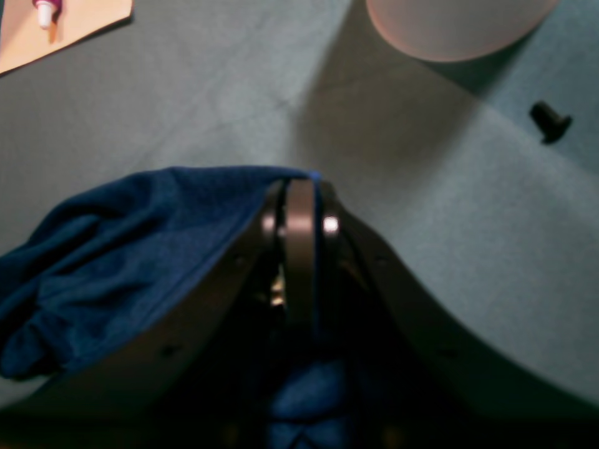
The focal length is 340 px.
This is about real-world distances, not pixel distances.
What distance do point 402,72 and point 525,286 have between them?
105 mm

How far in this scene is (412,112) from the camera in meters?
0.15

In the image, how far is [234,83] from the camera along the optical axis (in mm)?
185

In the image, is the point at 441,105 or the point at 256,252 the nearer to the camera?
the point at 256,252

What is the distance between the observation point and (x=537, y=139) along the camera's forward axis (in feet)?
0.44

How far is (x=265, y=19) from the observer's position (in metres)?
0.18

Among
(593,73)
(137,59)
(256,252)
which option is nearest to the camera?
(256,252)

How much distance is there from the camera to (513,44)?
14.1 cm

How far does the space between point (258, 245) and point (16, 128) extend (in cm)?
25.4

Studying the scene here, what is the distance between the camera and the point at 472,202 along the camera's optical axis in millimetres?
140

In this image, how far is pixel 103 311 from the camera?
17.1 cm

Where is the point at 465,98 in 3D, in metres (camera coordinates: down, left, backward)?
(-0.054, -0.072, -0.145)

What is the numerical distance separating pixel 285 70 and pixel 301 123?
31 millimetres

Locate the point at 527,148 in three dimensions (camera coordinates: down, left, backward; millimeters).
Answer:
(-31, -93, -135)

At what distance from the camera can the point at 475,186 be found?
14.0 cm

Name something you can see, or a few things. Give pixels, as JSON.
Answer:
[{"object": "t-shirt", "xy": [97, 249]}]

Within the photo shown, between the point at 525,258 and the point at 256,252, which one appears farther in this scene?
the point at 525,258

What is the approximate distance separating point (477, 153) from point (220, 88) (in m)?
0.13
